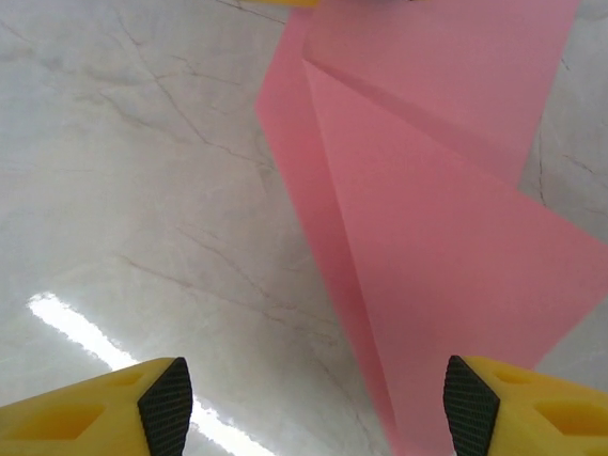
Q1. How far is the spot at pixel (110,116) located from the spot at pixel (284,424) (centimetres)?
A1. ~12.4 centimetres

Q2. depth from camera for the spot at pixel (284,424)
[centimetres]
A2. Its depth is about 14.1 centimetres.

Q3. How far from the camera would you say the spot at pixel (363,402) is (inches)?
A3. About 5.5 inches from the camera.

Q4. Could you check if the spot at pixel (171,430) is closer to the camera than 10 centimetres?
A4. Yes.

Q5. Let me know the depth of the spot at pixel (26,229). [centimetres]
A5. Around 15.0 centimetres.

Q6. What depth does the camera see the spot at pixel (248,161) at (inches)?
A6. About 5.8 inches from the camera.

